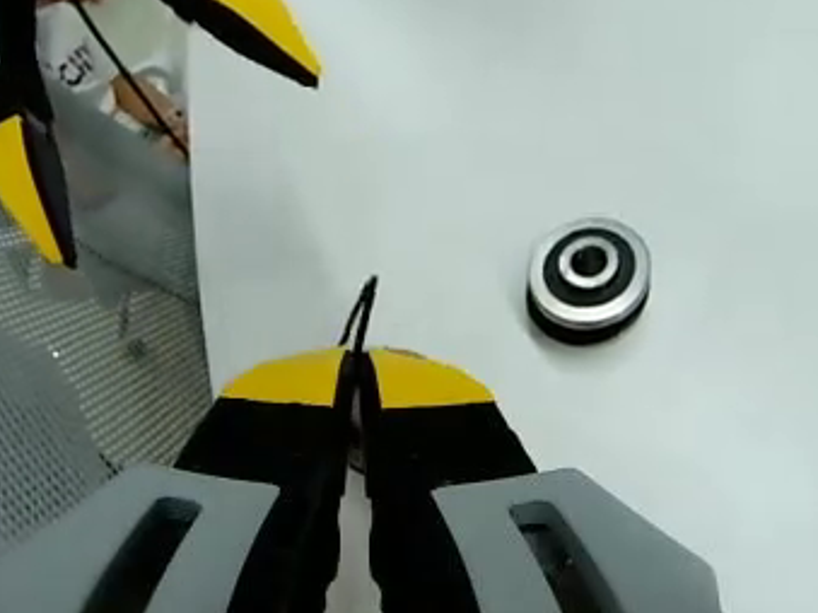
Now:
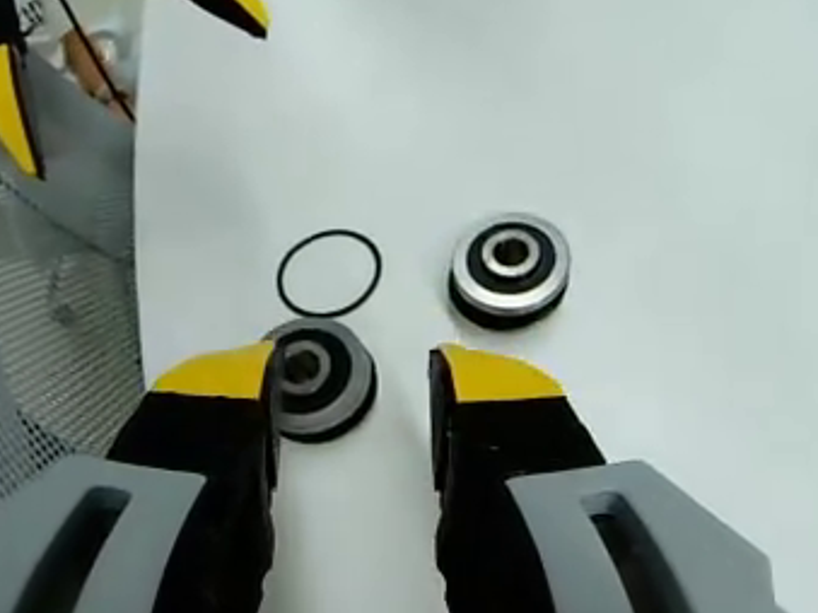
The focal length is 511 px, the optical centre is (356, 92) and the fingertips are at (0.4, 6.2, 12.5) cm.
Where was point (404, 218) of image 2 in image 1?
[471, 237]
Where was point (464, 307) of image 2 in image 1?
[544, 324]
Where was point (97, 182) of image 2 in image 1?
[158, 220]
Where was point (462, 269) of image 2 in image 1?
[539, 283]
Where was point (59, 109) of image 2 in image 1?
[110, 152]
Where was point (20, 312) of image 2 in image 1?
[92, 349]
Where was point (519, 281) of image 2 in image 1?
[600, 291]
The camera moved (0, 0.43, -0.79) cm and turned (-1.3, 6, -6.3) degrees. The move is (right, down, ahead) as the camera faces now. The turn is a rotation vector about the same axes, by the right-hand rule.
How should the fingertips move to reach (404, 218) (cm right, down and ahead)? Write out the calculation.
Same point in image 1: (471, 237)
Lens distortion: too large to triangulate
Depth by eye ~ 21.0 cm
Right of the camera = (x - centre x) * depth / focal length = (404 - 356) * 21.0 / 511 = 2.0 cm
Down from the camera = (y - centre y) * depth / focal length = (218 - 92) * 21.0 / 511 = 5.2 cm
From the fingertips = (right, down, depth) - fingertips = (2.0, 5.2, 21.0) - (0.4, 6.2, 12.5) = (1.6, -1.0, 8.5) cm
Between the fingers? no
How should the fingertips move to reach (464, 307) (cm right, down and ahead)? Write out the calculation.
Same point in image 1: (544, 324)
Lens distortion: too large to triangulate
Depth by eye ~ 16.0 cm
Right of the camera ~ 3.7 cm
Down from the camera ~ 7.3 cm
From the fingertips = (right, down, depth) - fingertips = (3.7, 7.3, 16.0) - (0.4, 6.2, 12.5) = (3.3, 1.1, 3.5) cm
Between the fingers? no
